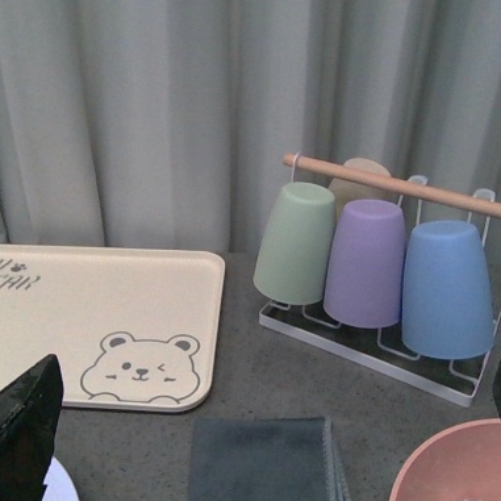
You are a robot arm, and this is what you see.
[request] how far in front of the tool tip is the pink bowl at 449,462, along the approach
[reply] Close to 155 millimeters.
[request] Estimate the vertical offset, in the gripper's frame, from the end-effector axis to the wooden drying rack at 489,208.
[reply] It's 128 millimeters down in the gripper's frame.
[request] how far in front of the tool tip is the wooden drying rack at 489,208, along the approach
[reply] Close to 341 millimeters.
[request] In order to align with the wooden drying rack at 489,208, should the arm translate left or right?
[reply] Right.
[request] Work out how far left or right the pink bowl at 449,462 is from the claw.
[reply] 141 millimeters right or so.
